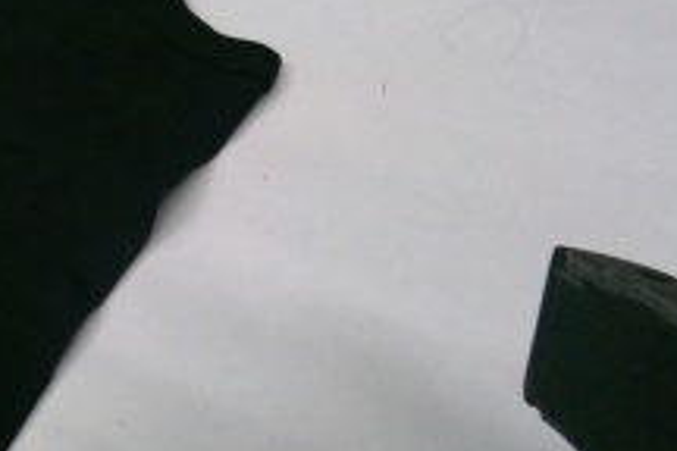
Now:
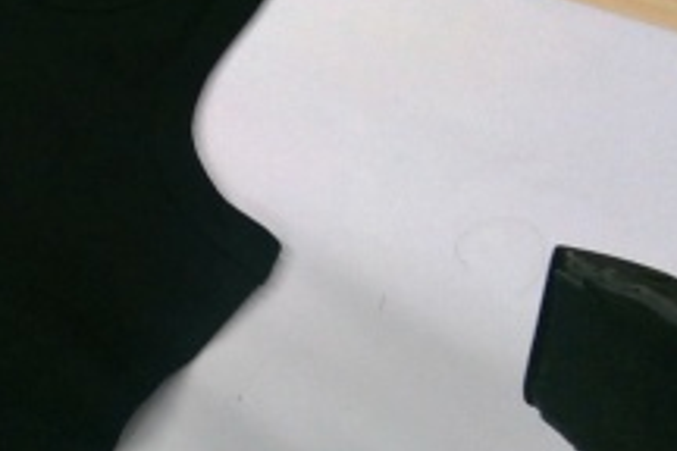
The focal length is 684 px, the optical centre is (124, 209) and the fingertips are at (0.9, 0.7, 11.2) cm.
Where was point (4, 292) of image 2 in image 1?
[25, 134]
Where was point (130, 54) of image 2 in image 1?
out of view
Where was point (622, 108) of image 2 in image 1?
out of view
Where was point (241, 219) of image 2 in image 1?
[239, 45]
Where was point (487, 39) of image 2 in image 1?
out of view
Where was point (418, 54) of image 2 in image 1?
out of view
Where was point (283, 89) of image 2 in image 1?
out of view
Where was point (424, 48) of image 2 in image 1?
out of view
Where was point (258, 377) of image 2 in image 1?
[278, 160]
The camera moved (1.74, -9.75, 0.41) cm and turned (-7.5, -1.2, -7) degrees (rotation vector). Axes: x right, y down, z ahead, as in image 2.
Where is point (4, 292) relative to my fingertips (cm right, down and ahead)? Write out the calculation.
Match in image 1: (25, 134)
Lens distortion: small
Corrected for the turn = (25, 134) rotated by (7.5, 1.2, 7) degrees = (53, 31)
Shift in y = 31 - 292 = -261 px
Pixels from centre = 31 - 209 = -178 px
Depth = (focal length * move down - pixels from centre * move ahead) / shift = (684 * (-9.75) - (-178) * 0.41) / (-261) = (-6669 - (-72.98)) / (-261) = -6596.02 / (-261) = 25.3 cm
Right of the camera = (x - centre x) * depth / focal length = (4 - 124) * 25.3 / 684 = -4.4 cm
Down from the camera = (y - centre y) * depth / focal length = (292 - 209) * 25.3 / 684 = 3.1 cm
Offset = (right, down, depth) - fingertips = (-4.4, 3.1, 25.3) - (0.9, 0.7, 11.2) = (-5.3, 2.4, 14.1) cm
If I closed now, would that point be between the fingertips? no
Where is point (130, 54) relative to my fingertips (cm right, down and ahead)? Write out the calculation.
Match in image 1: out of view, so can't triangulate
Estimated depth: about 32.0 cm
Right of the camera = (x - centre x) * depth / focal length = (130 - 124) * 32.0 / 684 = 0.3 cm
Down from the camera = (y - centre y) * depth / focal length = (54 - 209) * 32.0 / 684 = -7.3 cm
Offset = (right, down, depth) - fingertips = (0.3, -7.3, 32.0) - (0.9, 0.7, 11.2) = (-0.6, -8.0, 20.8) cm
If I closed now, would that point be between the fingertips? no
